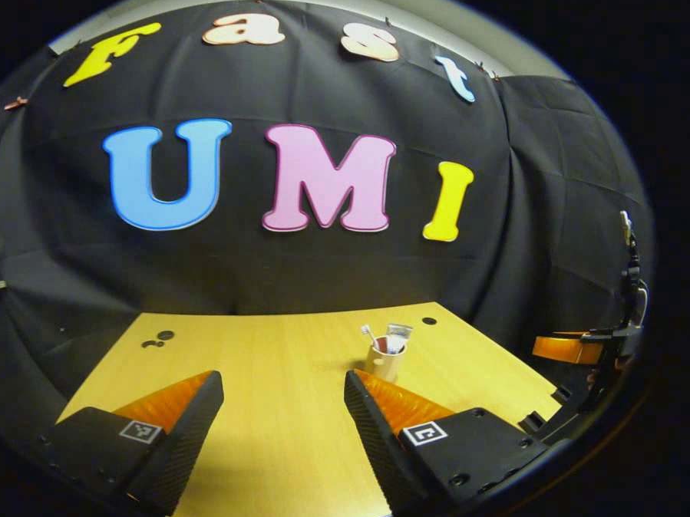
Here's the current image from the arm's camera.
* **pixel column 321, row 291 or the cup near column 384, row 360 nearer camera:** the cup near column 384, row 360
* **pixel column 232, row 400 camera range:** 367mm
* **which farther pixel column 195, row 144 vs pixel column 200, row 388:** pixel column 195, row 144
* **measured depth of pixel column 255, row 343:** 582mm
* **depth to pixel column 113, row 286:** 488mm
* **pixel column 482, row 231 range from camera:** 858mm
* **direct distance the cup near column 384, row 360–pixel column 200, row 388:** 406mm
